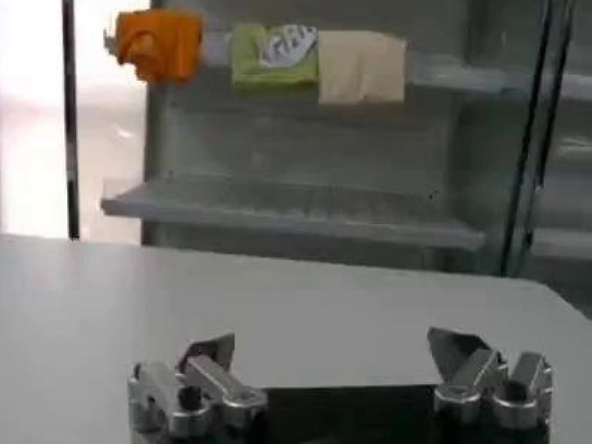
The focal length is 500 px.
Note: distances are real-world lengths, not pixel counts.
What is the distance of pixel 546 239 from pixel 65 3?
45.76 inches

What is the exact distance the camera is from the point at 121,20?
3.658 feet

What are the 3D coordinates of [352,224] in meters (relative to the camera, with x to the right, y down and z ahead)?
(0.132, 0.008, 1.150)

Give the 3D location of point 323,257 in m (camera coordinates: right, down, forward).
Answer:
(0.087, 0.111, 1.522)

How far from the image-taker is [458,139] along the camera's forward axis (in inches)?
56.79

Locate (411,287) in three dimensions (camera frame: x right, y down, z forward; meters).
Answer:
(0.135, 0.077, 0.568)

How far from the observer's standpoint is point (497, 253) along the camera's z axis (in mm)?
1079

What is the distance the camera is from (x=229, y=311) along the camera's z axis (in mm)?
466

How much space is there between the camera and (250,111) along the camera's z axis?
58.40 inches

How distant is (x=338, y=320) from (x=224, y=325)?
0.105m

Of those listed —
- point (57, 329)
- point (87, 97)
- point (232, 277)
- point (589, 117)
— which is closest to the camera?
point (57, 329)

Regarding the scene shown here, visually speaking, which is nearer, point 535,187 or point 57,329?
point 57,329

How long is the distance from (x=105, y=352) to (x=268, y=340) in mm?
126

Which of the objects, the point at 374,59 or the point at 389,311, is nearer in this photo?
the point at 389,311

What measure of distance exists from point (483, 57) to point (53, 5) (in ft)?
4.561

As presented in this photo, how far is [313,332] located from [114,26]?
989 millimetres

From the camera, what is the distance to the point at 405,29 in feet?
4.699

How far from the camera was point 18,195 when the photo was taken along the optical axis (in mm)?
1854

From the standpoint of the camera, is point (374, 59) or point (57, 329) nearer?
point (57, 329)

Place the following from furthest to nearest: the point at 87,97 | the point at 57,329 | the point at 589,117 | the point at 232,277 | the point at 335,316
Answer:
1. the point at 87,97
2. the point at 589,117
3. the point at 232,277
4. the point at 335,316
5. the point at 57,329

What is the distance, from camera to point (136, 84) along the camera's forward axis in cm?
168.9

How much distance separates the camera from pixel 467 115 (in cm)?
140.1

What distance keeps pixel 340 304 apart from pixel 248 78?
2.370 ft
